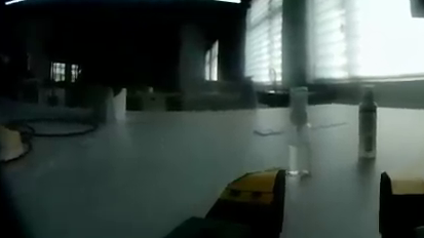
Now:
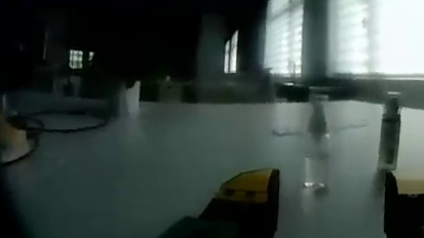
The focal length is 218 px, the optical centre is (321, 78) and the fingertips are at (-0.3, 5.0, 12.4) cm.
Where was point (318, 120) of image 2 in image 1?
[299, 110]
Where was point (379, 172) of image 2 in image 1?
[359, 161]
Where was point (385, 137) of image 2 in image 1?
[363, 126]
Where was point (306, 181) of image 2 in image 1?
[291, 169]
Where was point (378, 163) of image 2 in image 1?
[358, 152]
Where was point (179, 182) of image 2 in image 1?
[172, 178]
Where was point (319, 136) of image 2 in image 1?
[300, 125]
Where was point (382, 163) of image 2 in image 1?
[362, 151]
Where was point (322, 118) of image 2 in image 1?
[303, 108]
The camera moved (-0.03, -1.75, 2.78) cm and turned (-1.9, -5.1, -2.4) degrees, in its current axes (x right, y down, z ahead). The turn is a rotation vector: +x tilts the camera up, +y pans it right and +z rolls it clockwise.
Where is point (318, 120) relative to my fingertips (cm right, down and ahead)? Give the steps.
In image 1: (299, 110)
Lens distortion: small
Without the rotation = (299, 110) rotated by (1.9, 5.1, 2.4) degrees = (317, 102)
Disparity in y = 102 - 120 = -18 px
Pixels from centre = 102 - 78 = 24 px
Depth = (focal length · move down - pixels from centre · move ahead) / disparity = (218 · (-1.75) - 24 · 2.78) / (-18) = (-381.5 - 66.72) / (-18) = -448.22 / (-18) = 24.9 cm
Right of the camera = (x - centre x) · depth / focal length = (318 - 321) · 24.9 / 218 = -0.3 cm
Down from the camera = (y - centre y) · depth / focal length = (120 - 78) · 24.9 / 218 = 4.8 cm
From the fingertips = (right, down, depth) - fingertips = (-0.3, 4.8, 24.9) - (-0.3, 5.0, 12.4) = (0.0, -0.2, 12.5) cm
Would the fingertips close on that exact spot? no
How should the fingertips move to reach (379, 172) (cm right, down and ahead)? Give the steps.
In image 1: (359, 161)
Lens distortion: too large to triangulate
Depth ≈ 30.1 cm
Right of the camera ≈ 8.7 cm
Down from the camera ≈ 14.3 cm
From the fingertips = (right, down, depth) - fingertips = (8.7, 14.3, 30.1) - (-0.3, 5.0, 12.4) = (9.0, 9.3, 17.7) cm
Would the fingertips close on that exact spot? no
